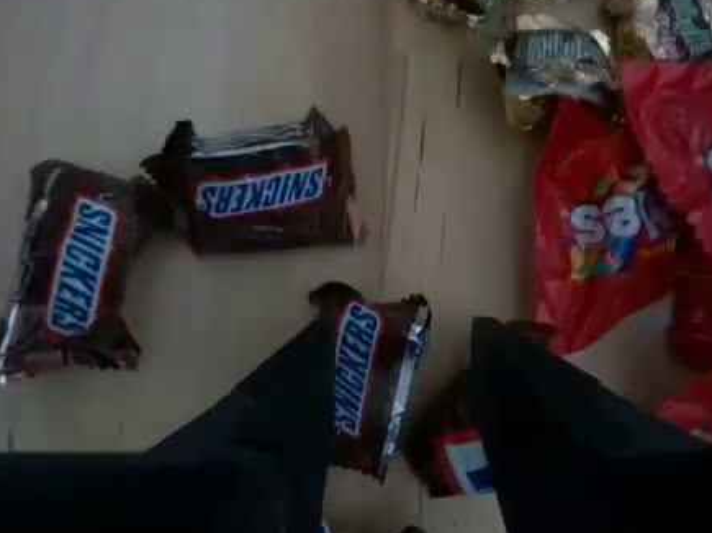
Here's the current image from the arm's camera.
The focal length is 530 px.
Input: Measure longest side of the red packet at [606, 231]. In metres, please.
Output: 0.057
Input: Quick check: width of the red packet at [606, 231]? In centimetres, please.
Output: 3.4
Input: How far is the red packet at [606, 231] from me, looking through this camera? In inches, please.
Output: 5.4
